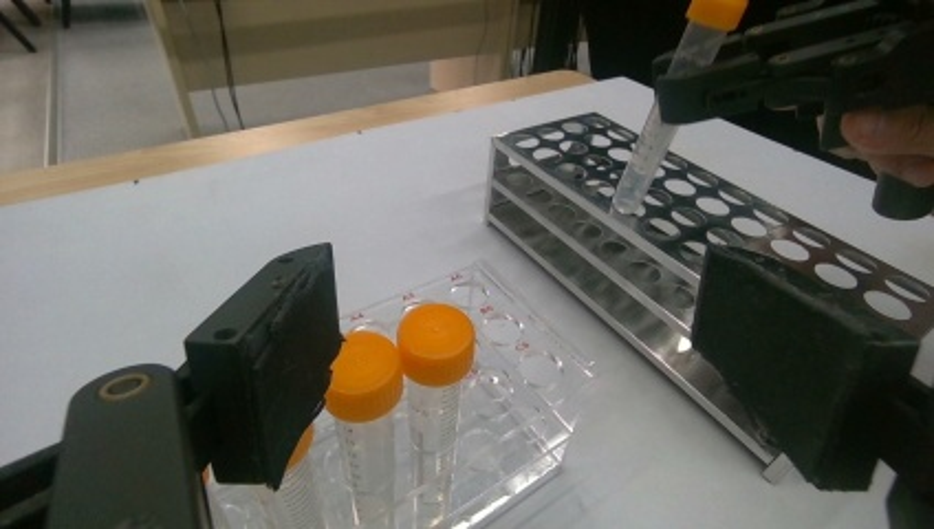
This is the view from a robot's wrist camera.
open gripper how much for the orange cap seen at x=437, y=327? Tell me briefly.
0.7 inches wide.

